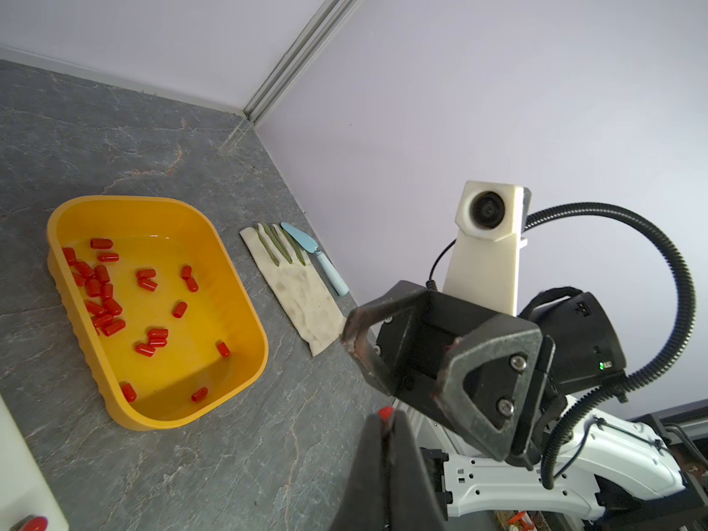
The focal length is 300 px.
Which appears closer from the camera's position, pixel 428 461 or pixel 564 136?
pixel 428 461

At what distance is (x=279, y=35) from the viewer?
2.117ft

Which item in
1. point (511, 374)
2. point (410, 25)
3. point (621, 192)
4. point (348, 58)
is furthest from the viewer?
point (348, 58)

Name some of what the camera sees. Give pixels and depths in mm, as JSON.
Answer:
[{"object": "yellow tray", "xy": [135, 203], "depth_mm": 375}]

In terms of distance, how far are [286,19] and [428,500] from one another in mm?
777

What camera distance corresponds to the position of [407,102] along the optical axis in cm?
62.0

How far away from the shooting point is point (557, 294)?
21.3 cm

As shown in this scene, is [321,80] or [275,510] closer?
[275,510]

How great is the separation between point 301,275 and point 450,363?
1.702 ft

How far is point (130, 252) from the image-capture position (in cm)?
40.1

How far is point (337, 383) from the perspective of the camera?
555 mm

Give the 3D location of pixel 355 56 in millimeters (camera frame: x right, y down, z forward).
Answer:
(6, -427, 647)

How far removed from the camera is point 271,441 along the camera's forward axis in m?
0.420

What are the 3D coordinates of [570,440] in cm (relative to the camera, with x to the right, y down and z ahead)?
(20.8, 15.7, 27.0)

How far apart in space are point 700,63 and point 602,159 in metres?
0.171

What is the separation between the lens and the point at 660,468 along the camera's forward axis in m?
0.280

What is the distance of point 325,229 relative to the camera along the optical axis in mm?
753

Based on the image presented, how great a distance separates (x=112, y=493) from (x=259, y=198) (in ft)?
1.530
